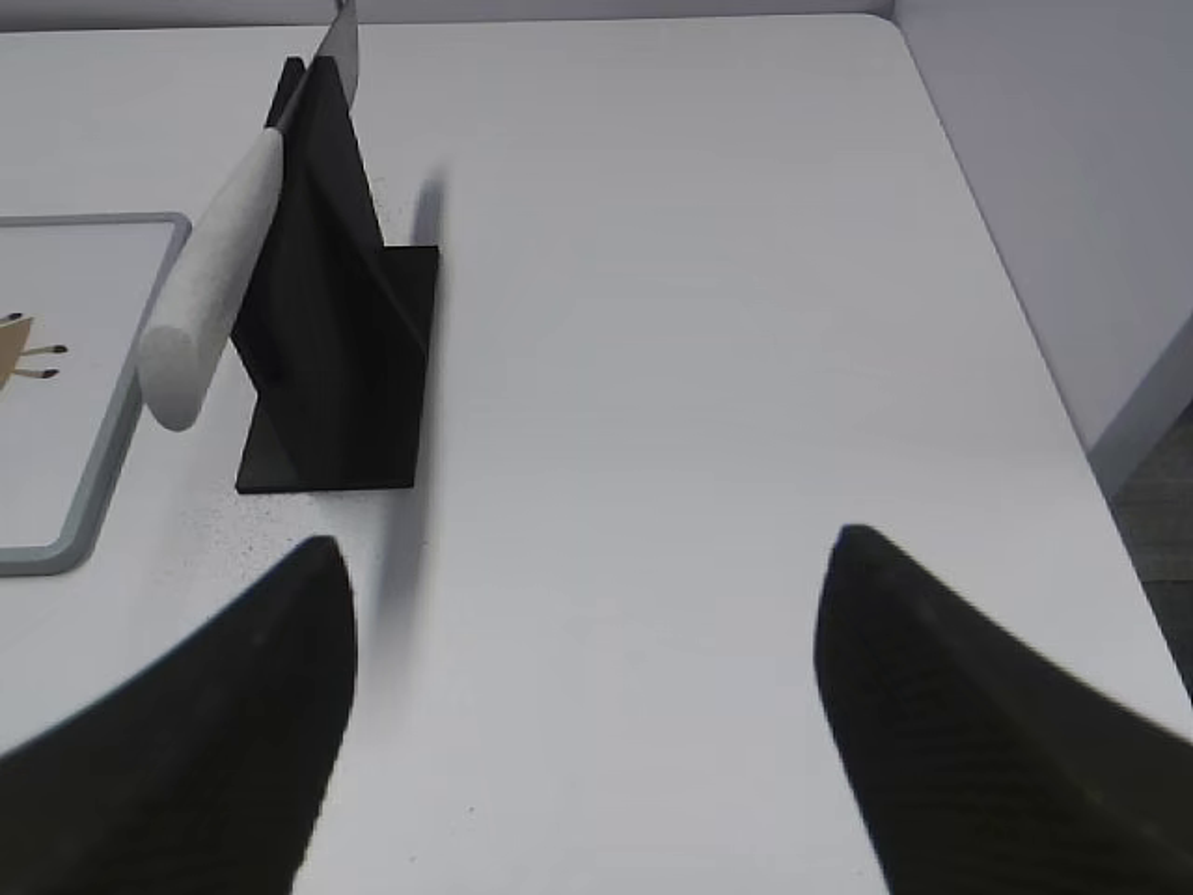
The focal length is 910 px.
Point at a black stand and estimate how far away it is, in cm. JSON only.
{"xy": [332, 325], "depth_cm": 38.5}
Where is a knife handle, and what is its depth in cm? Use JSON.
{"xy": [196, 308], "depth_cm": 26.9}
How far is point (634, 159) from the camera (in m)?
0.540
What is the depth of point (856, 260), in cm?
48.6
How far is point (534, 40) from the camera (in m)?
0.617
